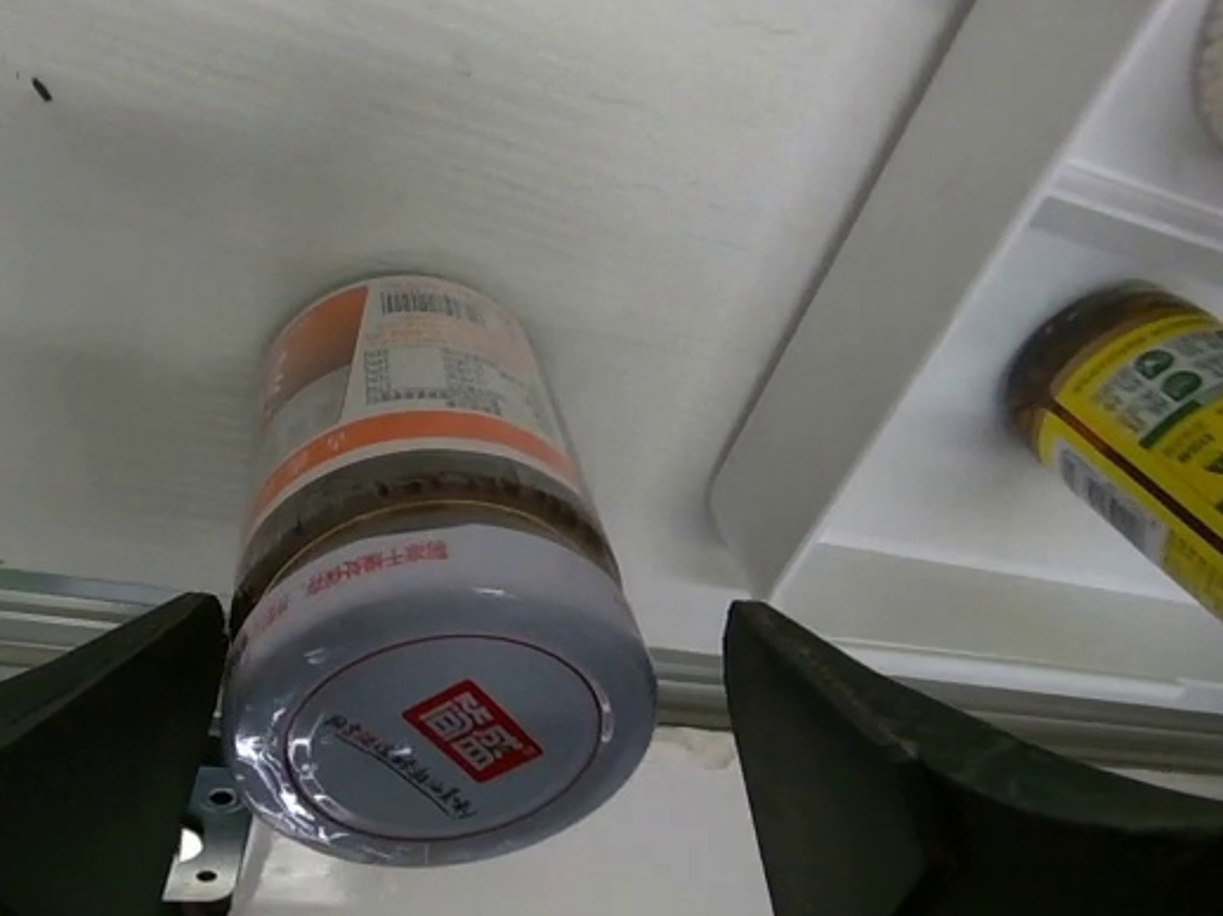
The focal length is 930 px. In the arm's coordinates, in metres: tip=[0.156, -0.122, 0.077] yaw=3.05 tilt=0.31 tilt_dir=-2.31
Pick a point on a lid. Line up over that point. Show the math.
Lid: at (442, 688)
Where the gripper would land: (468, 618)
Offset right in the picture ≈ -0.007 m
Offset up in the picture ≈ 0.012 m, after correcting for the viewing angle (in raw pixels, the point is below the landing spot)
Picture right, in the arm's axes = (cos(yaw), sin(yaw)) = (cos(3.05), sin(3.05)) = (-0.996, 0.091)
Picture up, in the arm's axes = (-sin(yaw), cos(yaw)) = (-0.091, -0.996)
Move = offset right × picture right + offset up × picture up = -0.007 × (-0.996, 0.091) + 0.012 × (-0.091, -0.996) = (0.006, -0.013) m
Goal = tip + move = (0.156, -0.122) + (0.006, -0.013) = (0.162, -0.135) m
Length of the move = √(0.006² + (-0.013)²) = 0.014 m
Lined up to begin with (within 0.02 m)? 0.014 < 0.02, so yes
